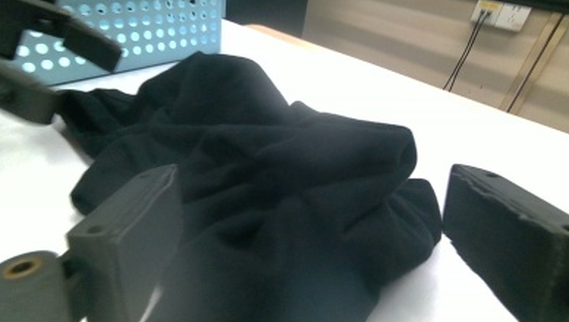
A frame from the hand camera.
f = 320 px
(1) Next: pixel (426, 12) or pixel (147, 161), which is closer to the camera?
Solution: Pixel (147, 161)
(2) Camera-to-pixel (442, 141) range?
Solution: Approx. 303 millimetres
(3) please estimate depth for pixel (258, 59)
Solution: Approx. 437 millimetres
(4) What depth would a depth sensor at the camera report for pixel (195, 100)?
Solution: Approx. 212 millimetres
